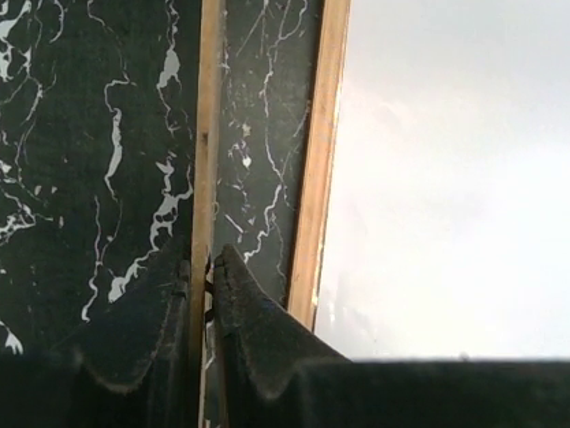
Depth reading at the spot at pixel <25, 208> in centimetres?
It's roughly 40.5 cm from the lens.
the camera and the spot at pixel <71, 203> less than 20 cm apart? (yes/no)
No
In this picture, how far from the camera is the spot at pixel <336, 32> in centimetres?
It's about 40.4 cm away.
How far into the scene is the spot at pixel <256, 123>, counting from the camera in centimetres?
The depth is 41.3 cm.
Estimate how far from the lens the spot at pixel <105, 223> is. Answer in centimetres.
Looks like 41.1 cm.
